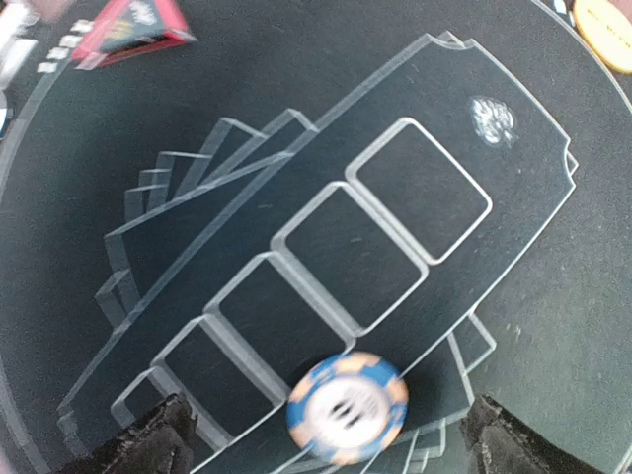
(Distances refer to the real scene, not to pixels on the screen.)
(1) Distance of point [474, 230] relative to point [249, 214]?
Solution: approximately 8.1 cm
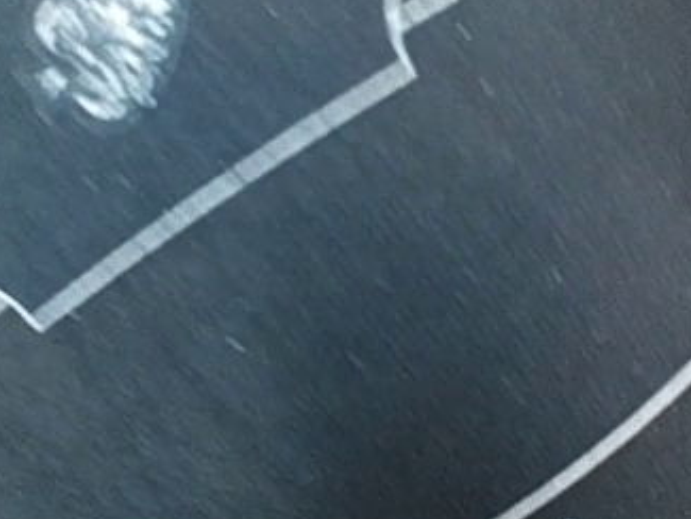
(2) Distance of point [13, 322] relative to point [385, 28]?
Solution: approximately 6.1 cm
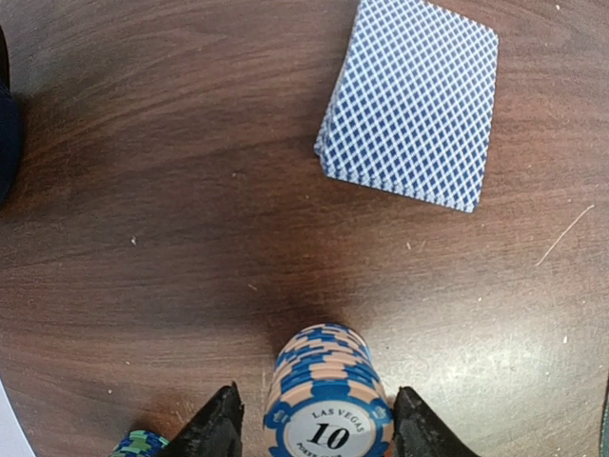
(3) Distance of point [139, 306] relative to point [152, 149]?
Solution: approximately 7.2 cm
